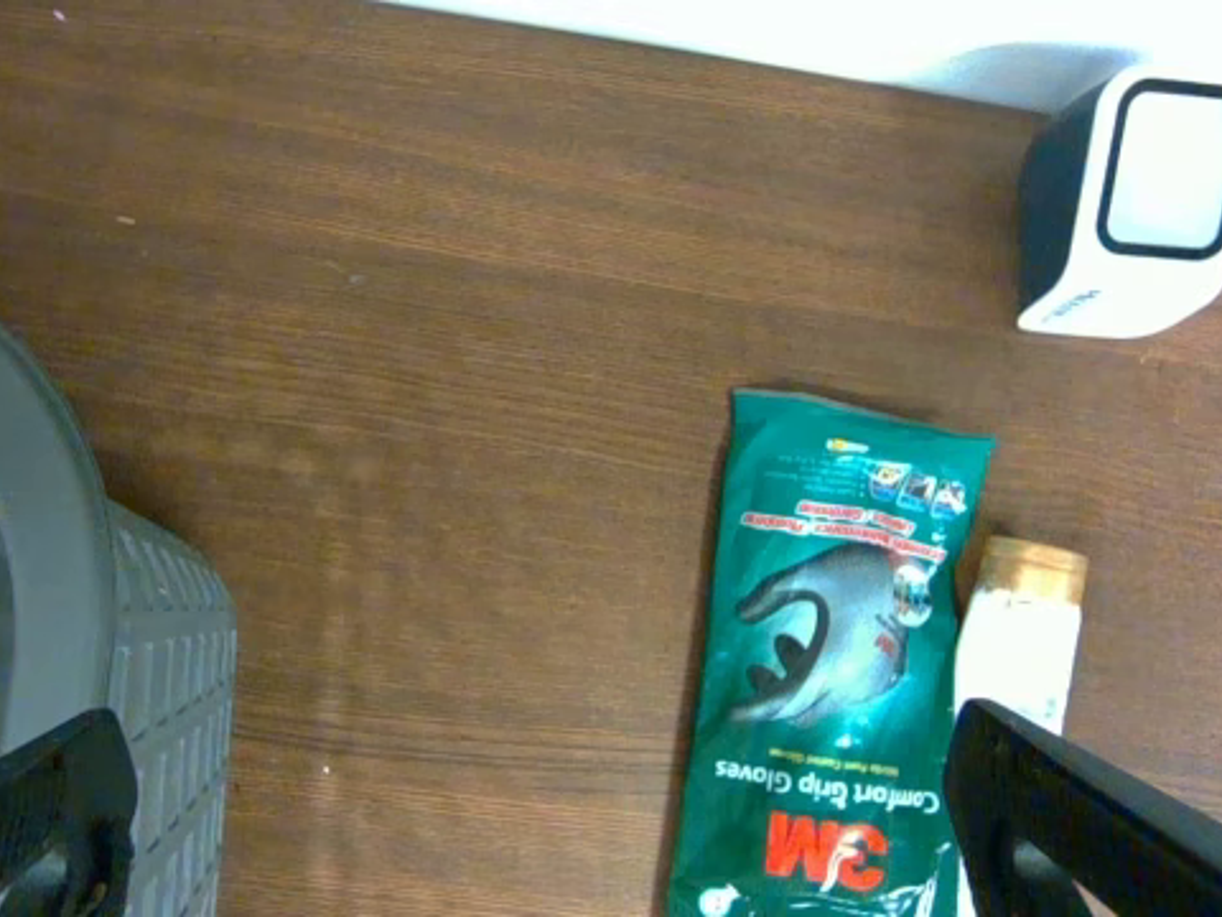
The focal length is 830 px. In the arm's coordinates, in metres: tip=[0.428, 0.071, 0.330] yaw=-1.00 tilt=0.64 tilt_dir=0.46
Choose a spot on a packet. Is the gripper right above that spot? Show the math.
Packet: at (815, 836)
Spot straight below the gripper: (487, 642)
Gap right in the picture ~ 0.162 m
Gap up in the picture ~ -0.092 m
Picture right, in the arm's axes = (cos(yaw), sin(yaw)) = (cos(-1.00), sin(-1.00)) = (0.540, -0.841)
Picture up, in the arm's axes = (-sin(yaw), cos(yaw)) = (0.841, 0.540)
Move = gap right * picture right + gap up * picture up = 0.162 * (0.540, -0.841) + (-0.092) * (0.841, 0.540) = (0.010, -0.186) m
Target = tip + move = (0.428, 0.071) + (0.010, -0.186) = (0.438, -0.115) m
Distance to move = sqrt(0.010**2 + (-0.186)**2) = 0.186 m
Lined up (within 0.02 m)? 0.186 >= 0.02, so no
